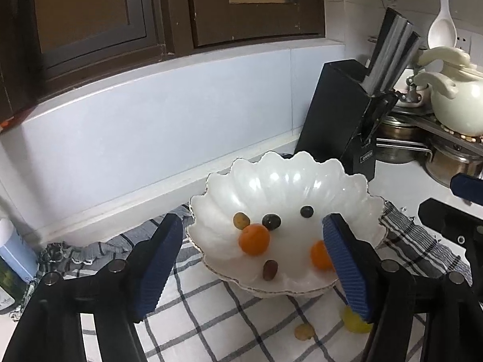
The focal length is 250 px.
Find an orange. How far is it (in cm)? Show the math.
Pixel: (254, 238)
Endpoints: (247, 254), (261, 224)
Size in the image = √((261 - 247)² + (254 - 224)²) = 33 px
Physical size ≈ 4.6 cm
Depth = focal length × physical size / size in the image = 250 × 4.6 / 33 = 34.8 cm
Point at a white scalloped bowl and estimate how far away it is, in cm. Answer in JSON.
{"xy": [270, 185], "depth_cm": 44.5}
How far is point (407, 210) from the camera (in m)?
0.39
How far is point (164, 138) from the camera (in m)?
0.40
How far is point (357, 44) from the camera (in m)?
0.56
